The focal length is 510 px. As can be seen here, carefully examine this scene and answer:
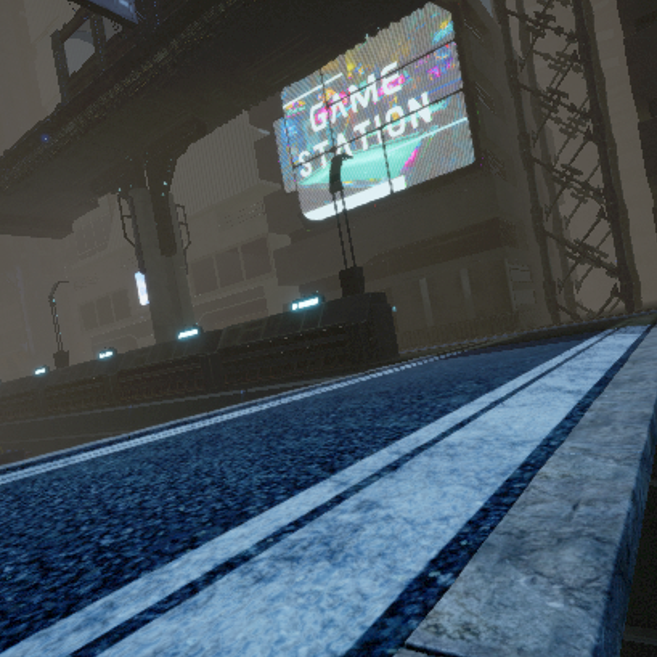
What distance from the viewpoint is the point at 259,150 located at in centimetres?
2855

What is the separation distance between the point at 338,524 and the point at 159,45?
20.2 meters

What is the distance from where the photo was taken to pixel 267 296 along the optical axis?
34556 mm

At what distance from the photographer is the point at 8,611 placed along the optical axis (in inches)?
49.9

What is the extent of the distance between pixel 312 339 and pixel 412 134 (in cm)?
1281

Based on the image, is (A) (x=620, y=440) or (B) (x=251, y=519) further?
(A) (x=620, y=440)

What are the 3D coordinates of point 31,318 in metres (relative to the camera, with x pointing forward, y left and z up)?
(52.03, 31.01, 0.90)

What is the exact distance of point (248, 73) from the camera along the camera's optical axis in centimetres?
1927

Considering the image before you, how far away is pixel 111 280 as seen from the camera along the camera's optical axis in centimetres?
4408

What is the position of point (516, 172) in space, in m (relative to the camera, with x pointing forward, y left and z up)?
(25.45, -8.84, 7.30)

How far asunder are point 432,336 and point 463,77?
10.7m

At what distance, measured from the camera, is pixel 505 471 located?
76.2 inches

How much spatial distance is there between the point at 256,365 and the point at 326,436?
1306 cm

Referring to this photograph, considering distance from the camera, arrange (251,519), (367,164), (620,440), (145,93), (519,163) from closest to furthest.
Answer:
1. (251,519)
2. (620,440)
3. (145,93)
4. (367,164)
5. (519,163)

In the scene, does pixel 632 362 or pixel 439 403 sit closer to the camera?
pixel 439 403

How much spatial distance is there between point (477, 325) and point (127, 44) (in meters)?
17.3

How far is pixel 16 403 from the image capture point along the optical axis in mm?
25738

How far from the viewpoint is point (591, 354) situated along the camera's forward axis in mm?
5793

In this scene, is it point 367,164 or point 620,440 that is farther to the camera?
point 367,164

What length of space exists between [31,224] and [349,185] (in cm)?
1844

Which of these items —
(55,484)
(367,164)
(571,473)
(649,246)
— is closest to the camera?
(571,473)

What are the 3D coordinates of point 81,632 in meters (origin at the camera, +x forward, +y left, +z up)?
(1.09, 0.56, -0.69)

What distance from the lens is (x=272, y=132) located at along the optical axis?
29591 mm
